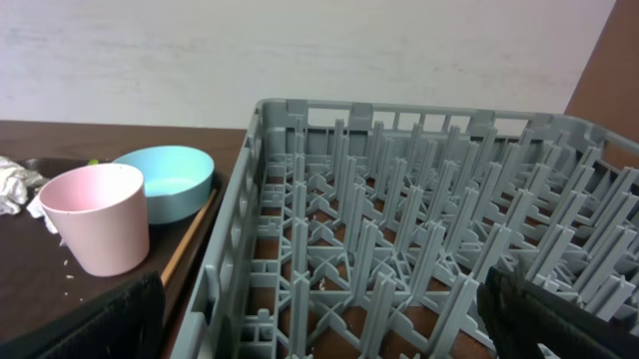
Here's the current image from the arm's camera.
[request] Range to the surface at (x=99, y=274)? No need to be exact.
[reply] ~28 centimetres.
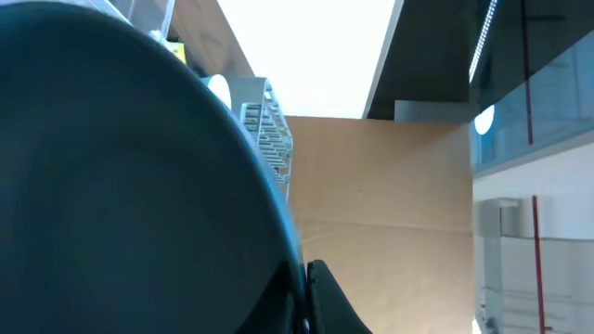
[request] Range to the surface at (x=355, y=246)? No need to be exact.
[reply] ~115 centimetres.
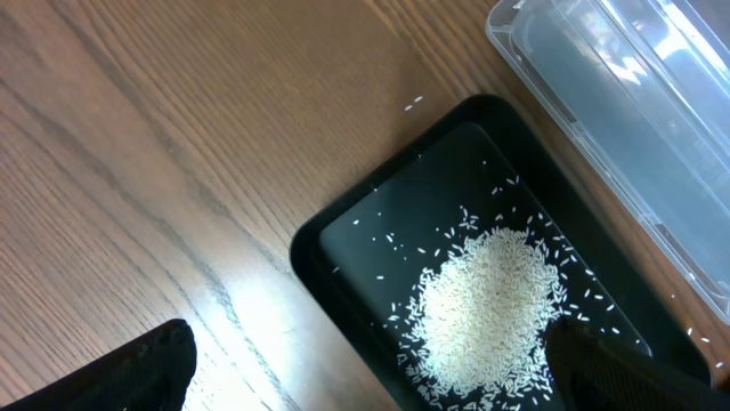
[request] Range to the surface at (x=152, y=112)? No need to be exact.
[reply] ~28 centimetres.
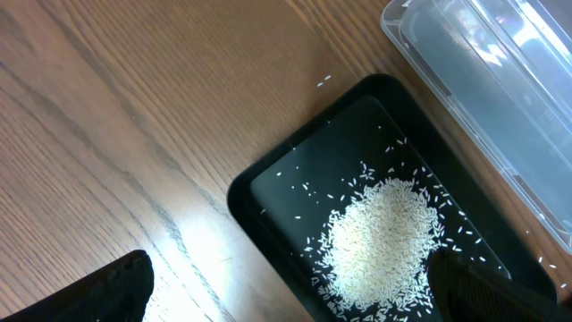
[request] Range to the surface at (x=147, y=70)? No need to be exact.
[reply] ~29 centimetres.
